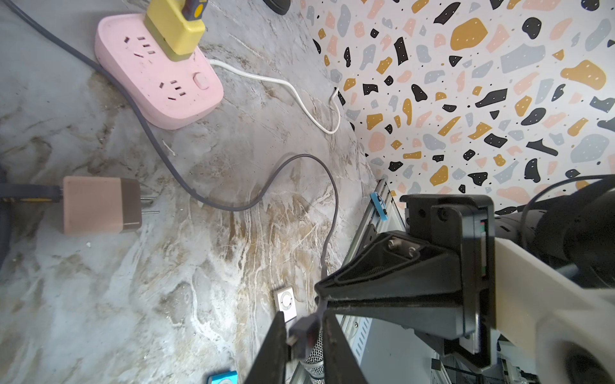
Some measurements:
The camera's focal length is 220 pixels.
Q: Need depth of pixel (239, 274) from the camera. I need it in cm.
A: 26.2 cm, roughly.
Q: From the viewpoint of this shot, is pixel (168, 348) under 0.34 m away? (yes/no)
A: Yes
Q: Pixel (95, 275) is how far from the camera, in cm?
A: 17.2 cm from the camera.
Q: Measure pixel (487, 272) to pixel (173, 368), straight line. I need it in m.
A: ~0.258 m
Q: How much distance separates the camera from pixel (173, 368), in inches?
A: I'd say 7.7 in.
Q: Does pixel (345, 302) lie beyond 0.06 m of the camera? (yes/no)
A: Yes
